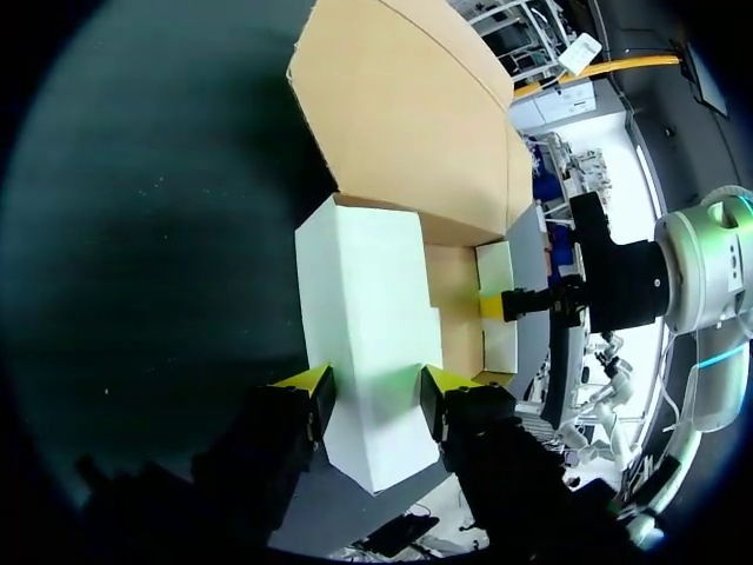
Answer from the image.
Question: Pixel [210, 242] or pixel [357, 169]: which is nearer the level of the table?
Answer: Of pixel [210, 242] and pixel [357, 169], pixel [210, 242] is lower.

